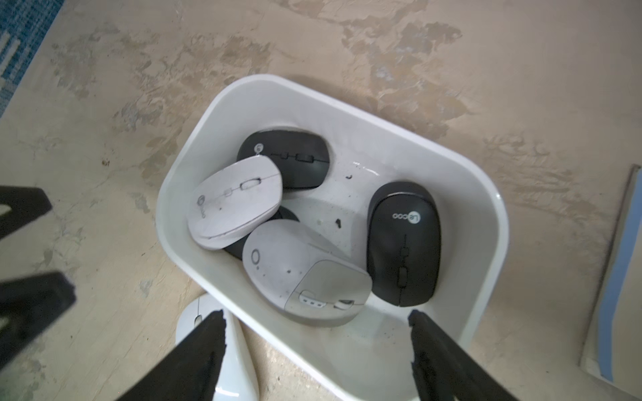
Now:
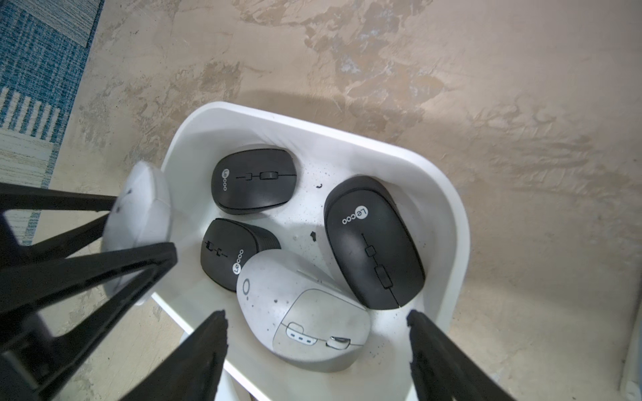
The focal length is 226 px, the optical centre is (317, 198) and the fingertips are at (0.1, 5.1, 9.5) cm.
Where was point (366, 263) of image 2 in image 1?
[394, 260]
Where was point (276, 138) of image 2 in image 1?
[317, 123]
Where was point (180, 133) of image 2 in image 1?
[220, 99]
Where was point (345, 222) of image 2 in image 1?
[393, 219]
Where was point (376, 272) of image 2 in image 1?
[398, 271]
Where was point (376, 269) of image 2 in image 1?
[399, 268]
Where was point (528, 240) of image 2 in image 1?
[522, 246]
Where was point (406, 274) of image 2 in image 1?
[422, 281]
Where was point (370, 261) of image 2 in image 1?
[398, 260]
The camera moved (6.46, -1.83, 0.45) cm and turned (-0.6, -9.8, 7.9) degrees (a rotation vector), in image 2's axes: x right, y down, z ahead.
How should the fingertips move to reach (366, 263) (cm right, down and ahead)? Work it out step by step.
Same point in image 1: (394, 260)
Lens distortion: small
Corrected for the turn = (394, 260) rotated by (0.6, 9.8, -7.9) degrees = (448, 248)
Shift in x = 448 - 366 = 82 px
Pixels from centre = 448 - 317 = 131 px
Depth = (focal length * move right - pixels from centre * move ahead) / shift = (226 * 6.46 - 131 * 0.45) / 82 = (1459.96 - 58.95) / 82 = 1401.01 / 82 = 17.1 cm
Right of the camera: about 3.8 cm
Down from the camera: about 4.5 cm
From the fingertips = (right, down, depth) - fingertips = (3.8, 4.5, 17.1) - (0.1, 5.1, 9.5) = (3.7, -0.6, 7.6) cm
Between the fingers? no
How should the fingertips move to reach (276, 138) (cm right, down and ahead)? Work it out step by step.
Same point in image 1: (317, 123)
Lens distortion: small
Corrected for the turn = (317, 123) rotated by (0.6, 9.8, -7.9) degrees = (345, 118)
Shift in x = 345 - 276 = 69 px
Pixels from centre = 345 - 317 = 28 px
Depth = (focal length * move right - pixels from centre * move ahead) / shift = (226 * 6.46 - 28 * 0.45) / 69 = (1459.96 - 12.6) / 69 = 1447.36 / 69 = 21.0 cm
Right of the camera: about -3.8 cm
Down from the camera: about -5.3 cm
From the fingertips = (right, down, depth) - fingertips = (-3.8, -5.3, 21.0) - (0.1, 5.1, 9.5) = (-3.9, -10.4, 11.5) cm
Between the fingers? no
